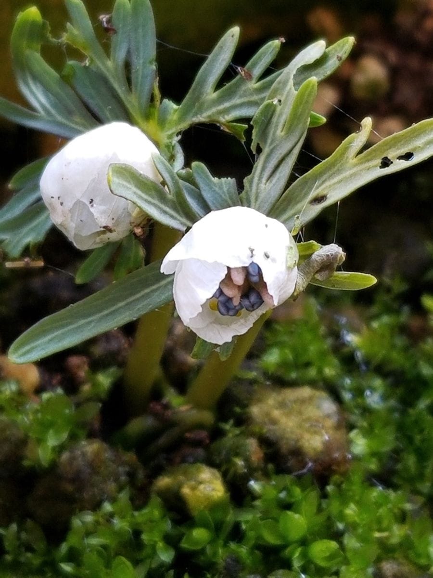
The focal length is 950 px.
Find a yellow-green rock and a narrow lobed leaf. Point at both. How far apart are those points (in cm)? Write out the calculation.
Yellow-green rock: pixel (301, 428), depth ≈ 10.1 cm
Narrow lobed leaf: pixel (95, 314), depth ≈ 8.3 cm
Difference across the image ≈ 2.3 cm
Depth difference = 10.1 - 8.3 = 1.8 cm
Total distance = sqrt(difference across the image^2 + depth difference^2) = sqrt(2.3^2 + 1.8^2) = 2.9 cm
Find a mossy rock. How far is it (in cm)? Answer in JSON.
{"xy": [85, 482], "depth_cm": 9.3}
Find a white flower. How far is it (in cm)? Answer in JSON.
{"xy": [231, 271], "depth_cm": 7.2}
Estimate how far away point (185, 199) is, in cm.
8.1
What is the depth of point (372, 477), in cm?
10.3
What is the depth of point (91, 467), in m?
0.094
